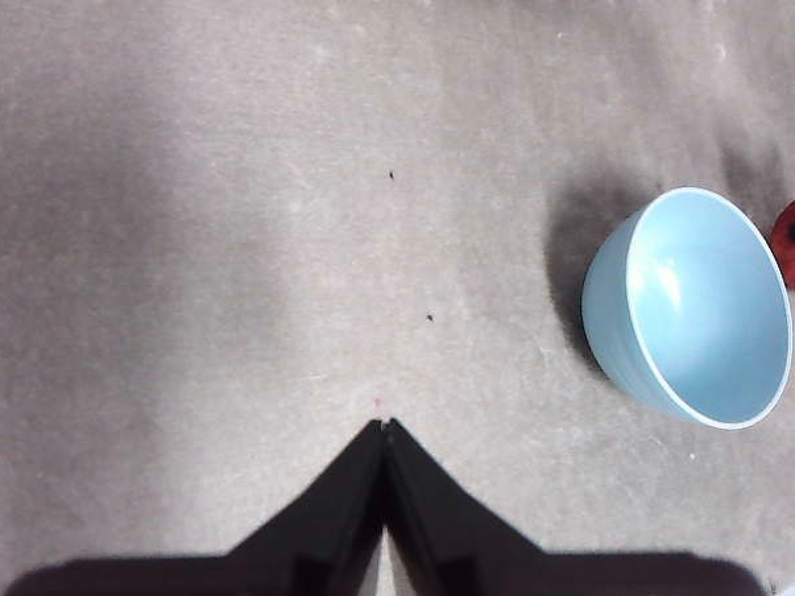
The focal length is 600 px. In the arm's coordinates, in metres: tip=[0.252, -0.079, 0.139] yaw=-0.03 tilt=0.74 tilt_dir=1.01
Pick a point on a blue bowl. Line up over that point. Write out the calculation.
Blue bowl: at (684, 302)
Going straight down, the gripper lands at: (249, 470)
Error right in the image ≈ 0.245 m
Error up in the image ≈ 0.095 m
Image right, in the arm's axes = (cos(yaw), sin(yaw)) = (cos(-0.03), sin(-0.03)) = (1.000, -0.030)
Image up, in the arm's axes = (-sin(yaw), cos(yaw)) = (0.030, 1.000)
Move = error right × image right + error up × image up = 0.245 × (1.000, -0.030) + 0.095 × (0.030, 1.000) = (0.248, 0.088) m
Goal = tip + move = (0.252, -0.079) + (0.248, 0.088) = (0.500, 0.009) m
Distance to move = √(0.248² + 0.088²) = 0.263 m
Already lined up (within 0.02 m)? 0.263 ≥ 0.02, so no
